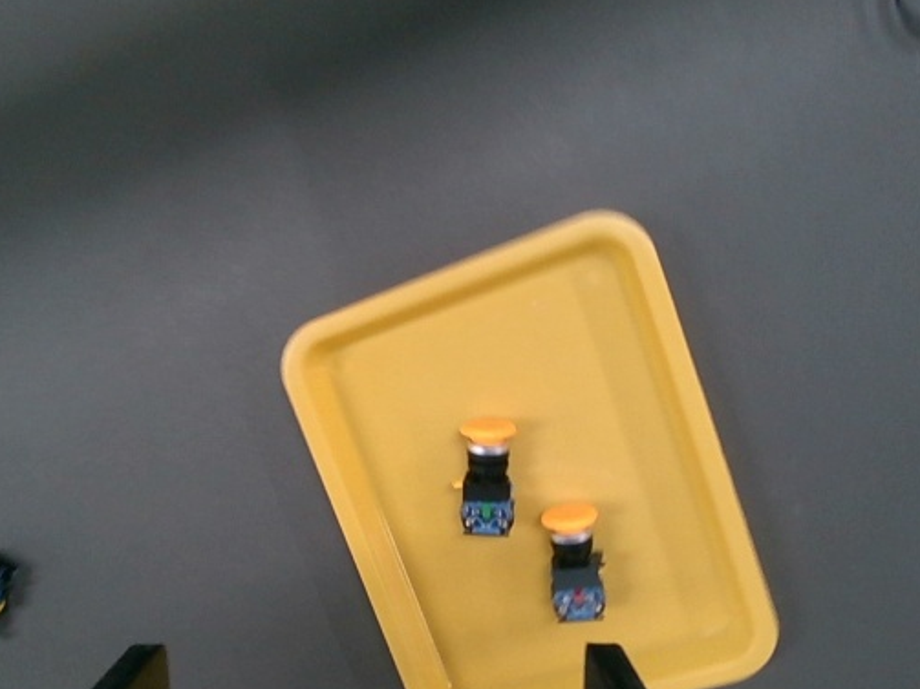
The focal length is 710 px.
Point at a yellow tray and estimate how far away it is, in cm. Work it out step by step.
Pixel: (547, 333)
Edges: (352, 550), (715, 429)
Apparent size = sqrt((715 - 352)**2 + (550 - 429)**2) = 383 px
Real size ~ 26.5 cm
Depth = focal length * real size / apparent size = 710 * 26.5 / 383 = 49.1 cm
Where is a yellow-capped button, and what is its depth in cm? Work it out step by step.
Pixel: (573, 518)
Edges: (542, 519), (597, 519)
Apparent size = 597 - 542 = 55 px
Real size ~ 3.8 cm
Depth = focal length * real size / apparent size = 710 * 3.8 / 55 = 49.1 cm
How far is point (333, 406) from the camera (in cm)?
52.1
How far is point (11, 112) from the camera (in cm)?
52.3
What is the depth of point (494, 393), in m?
0.502
